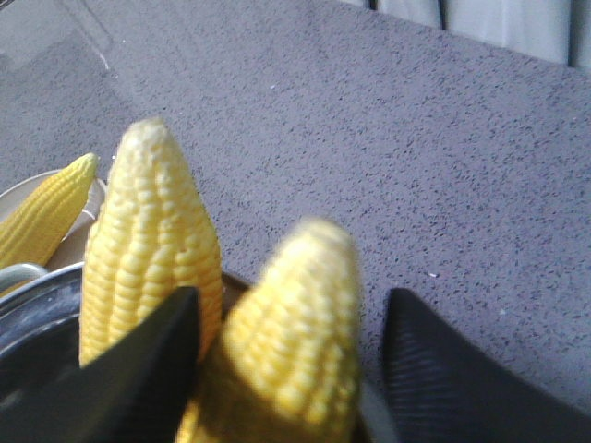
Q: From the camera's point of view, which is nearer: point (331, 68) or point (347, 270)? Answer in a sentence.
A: Point (347, 270) is closest.
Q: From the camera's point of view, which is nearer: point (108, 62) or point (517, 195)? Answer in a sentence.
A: Point (517, 195) is closest.
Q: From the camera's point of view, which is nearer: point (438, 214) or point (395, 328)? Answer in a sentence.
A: Point (395, 328) is closest.
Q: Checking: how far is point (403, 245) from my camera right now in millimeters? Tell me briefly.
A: Roughly 299 millimeters.
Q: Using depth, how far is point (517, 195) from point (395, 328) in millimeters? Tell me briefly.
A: About 226 millimeters.
